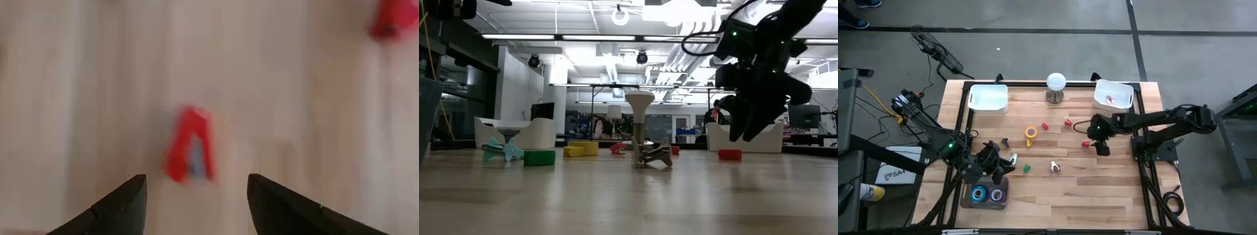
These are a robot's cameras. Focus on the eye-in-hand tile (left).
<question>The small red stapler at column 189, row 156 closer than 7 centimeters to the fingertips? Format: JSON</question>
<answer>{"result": true}</answer>
